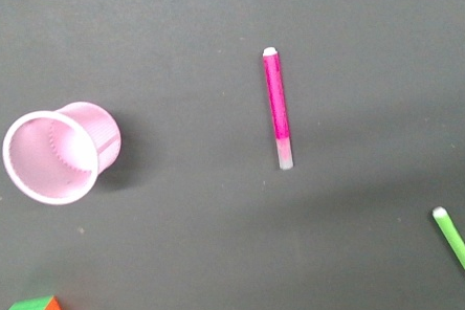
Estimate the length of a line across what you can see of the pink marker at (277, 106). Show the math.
Real size ≈ 13.4 cm
Opposite edges: (269, 47), (286, 168)
Size in the image = sqrt((286 - 269)^2 + (168 - 47)^2) = 122 px
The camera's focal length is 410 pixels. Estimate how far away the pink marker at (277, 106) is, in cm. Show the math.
Distance from the camera = focal length * real size / size in the image = 410 * 13.4 / 122 = 45.0 cm
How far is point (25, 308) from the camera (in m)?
0.544
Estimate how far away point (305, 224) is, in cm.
50.7
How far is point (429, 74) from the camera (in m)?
0.436
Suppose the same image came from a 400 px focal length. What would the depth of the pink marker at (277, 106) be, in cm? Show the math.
Distance from the camera = focal length * real size / size in the image = 400 * 13.4 / 122 = 43.9 cm
